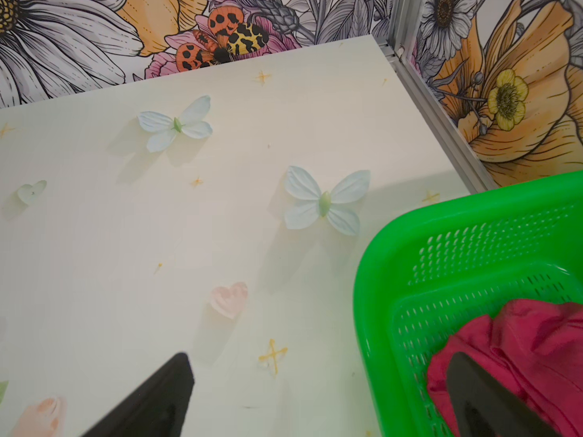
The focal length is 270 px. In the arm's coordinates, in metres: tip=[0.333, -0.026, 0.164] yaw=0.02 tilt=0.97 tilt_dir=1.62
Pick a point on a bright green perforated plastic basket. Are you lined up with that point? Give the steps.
Bright green perforated plastic basket: pixel (481, 216)
Spot straight below the gripper: (327, 365)
Error right in the picture ≈ 0.114 m
Error up in the picture ≈ 0.088 m
Picture right, in the arm's axes = (cos(yaw), sin(yaw)) = (cos(0.02), sin(0.02)) = (1.000, 0.020)
Picture up, in the arm's axes = (-sin(yaw), cos(yaw)) = (-0.020, 1.000)
Move = error right · picture right + error up · picture up = 0.114 · (1.000, 0.020) + 0.088 · (-0.020, 1.000) = (0.112, 0.090) m
New position = tip + move = (0.333, -0.026) + (0.112, 0.090) = (0.445, 0.064) m
Distance to move = √(0.112² + 0.090²) = 0.144 m
Lined up (within 0.02 m)? 0.144 ≥ 0.02, so no
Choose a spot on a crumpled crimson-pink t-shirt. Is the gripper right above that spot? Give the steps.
Crumpled crimson-pink t-shirt: pixel (563, 352)
Spot straight below the gripper: (327, 365)
Error right in the picture ≈ 0.175 m
Error up in the picture ≈ 0.009 m
Picture right, in the arm's axes = (cos(yaw), sin(yaw)) = (cos(0.02), sin(0.02)) = (1.000, 0.020)
Picture up, in the arm's axes = (-sin(yaw), cos(yaw)) = (-0.020, 1.000)
Move = error right · picture right + error up · picture up = 0.175 · (1.000, 0.020) + 0.009 · (-0.020, 1.000) = (0.175, 0.012) m
New position = tip + move = (0.333, -0.026) + (0.175, 0.012) = (0.508, -0.014) m
Distance to move = √(0.175² + 0.012²) = 0.175 m
Lined up (within 0.02 m)? 0.175 ≥ 0.02, so no
